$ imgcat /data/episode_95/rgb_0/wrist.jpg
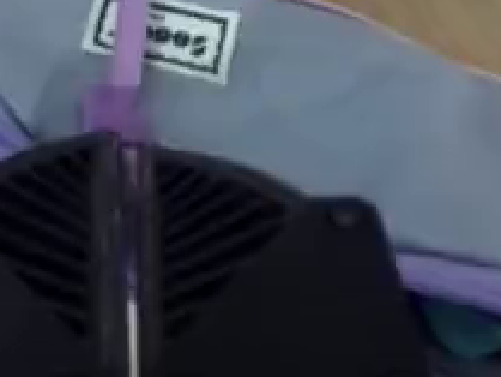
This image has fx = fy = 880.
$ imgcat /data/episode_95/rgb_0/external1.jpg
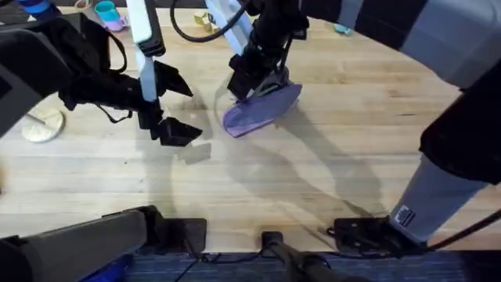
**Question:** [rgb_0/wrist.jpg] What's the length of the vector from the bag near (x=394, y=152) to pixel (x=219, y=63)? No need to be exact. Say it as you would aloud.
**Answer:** five centimetres

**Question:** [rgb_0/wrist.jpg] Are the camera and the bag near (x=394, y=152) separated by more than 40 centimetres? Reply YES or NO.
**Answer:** NO

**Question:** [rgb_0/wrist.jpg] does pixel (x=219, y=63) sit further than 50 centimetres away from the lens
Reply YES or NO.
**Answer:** NO

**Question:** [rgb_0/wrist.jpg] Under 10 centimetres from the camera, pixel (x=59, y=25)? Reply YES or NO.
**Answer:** NO

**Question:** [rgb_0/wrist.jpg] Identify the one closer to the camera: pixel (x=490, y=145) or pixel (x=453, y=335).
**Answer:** pixel (x=490, y=145)

